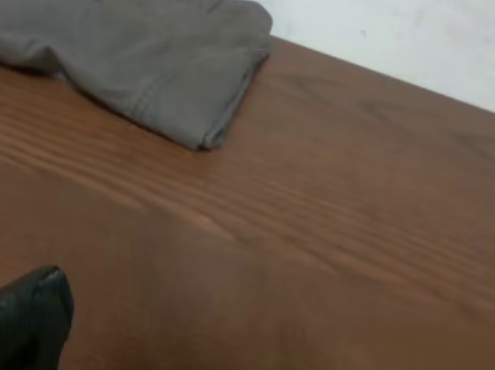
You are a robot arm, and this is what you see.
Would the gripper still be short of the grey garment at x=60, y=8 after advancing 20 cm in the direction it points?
Yes

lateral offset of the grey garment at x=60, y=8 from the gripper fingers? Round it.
Lining my fingers up with the grey garment at x=60, y=8 takes a sideways move of 21 cm left.

